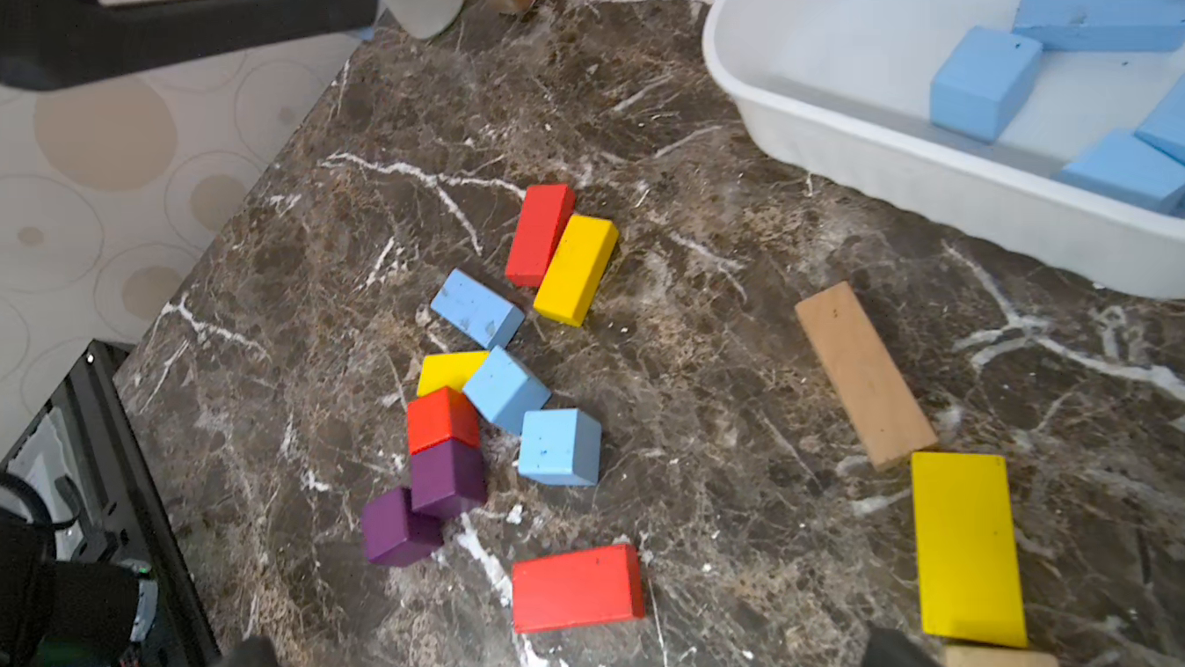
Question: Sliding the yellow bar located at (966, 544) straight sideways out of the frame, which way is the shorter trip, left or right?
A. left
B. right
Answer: B. right

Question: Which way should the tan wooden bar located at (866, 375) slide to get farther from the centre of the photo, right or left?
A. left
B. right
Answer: B. right

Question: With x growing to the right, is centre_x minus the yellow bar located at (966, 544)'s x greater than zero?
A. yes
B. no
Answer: B. no

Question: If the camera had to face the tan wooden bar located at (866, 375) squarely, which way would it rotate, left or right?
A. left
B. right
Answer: B. right

